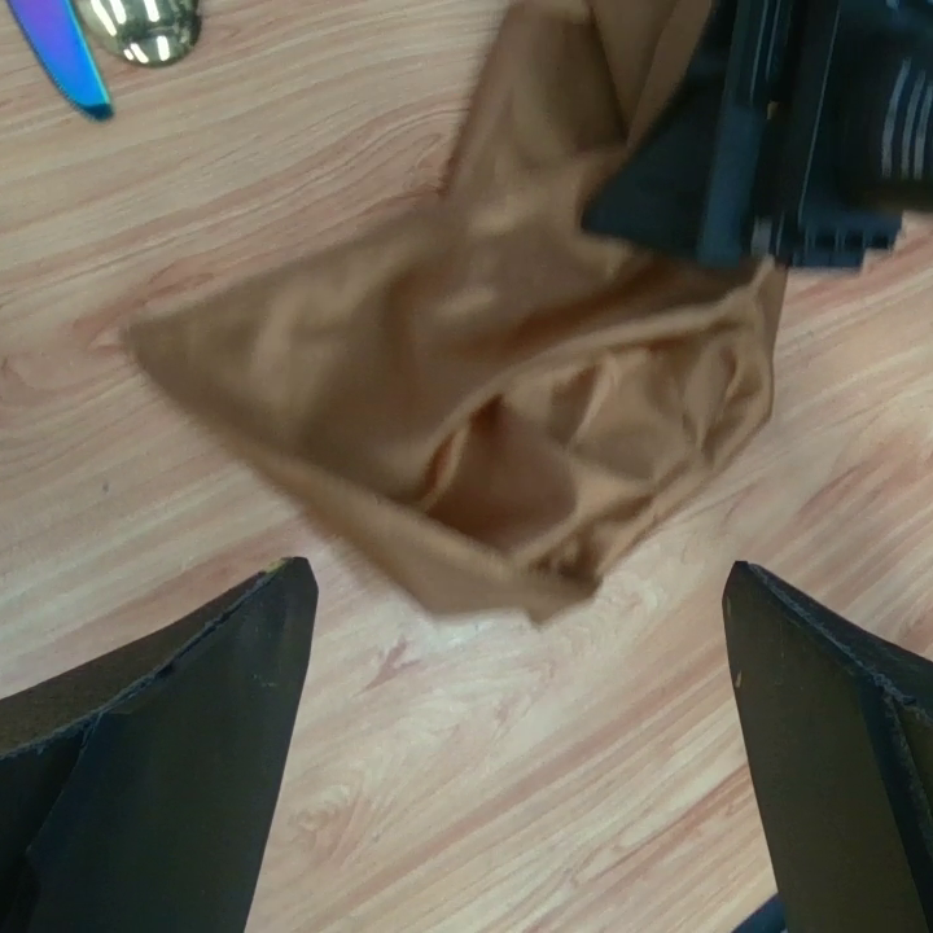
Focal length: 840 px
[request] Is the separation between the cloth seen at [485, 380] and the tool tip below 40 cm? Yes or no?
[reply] yes
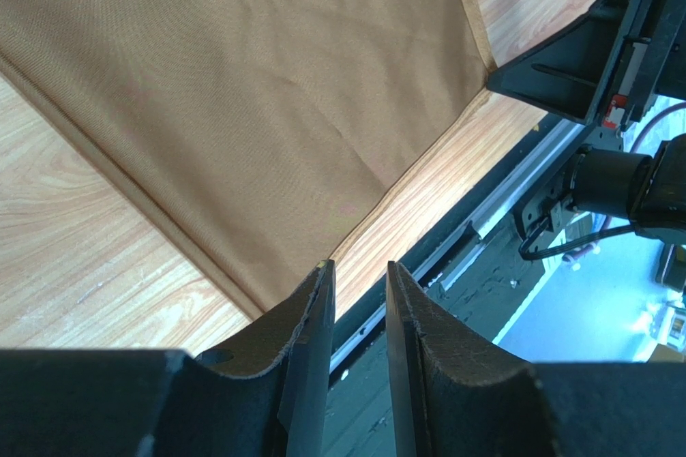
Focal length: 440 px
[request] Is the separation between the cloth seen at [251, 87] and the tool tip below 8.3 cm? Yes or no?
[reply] no
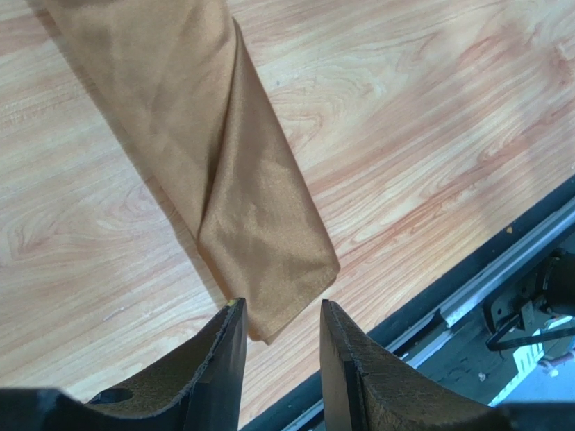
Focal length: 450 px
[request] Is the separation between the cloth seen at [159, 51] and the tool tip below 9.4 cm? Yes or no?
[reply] no
